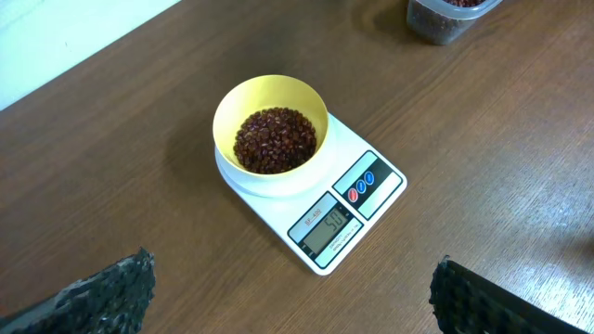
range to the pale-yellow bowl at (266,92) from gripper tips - 281 mm
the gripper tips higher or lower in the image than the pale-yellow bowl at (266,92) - lower
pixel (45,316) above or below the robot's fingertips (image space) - below
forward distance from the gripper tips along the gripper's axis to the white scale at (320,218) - 203 mm
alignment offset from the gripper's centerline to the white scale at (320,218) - 26 mm to the right, 124 mm down
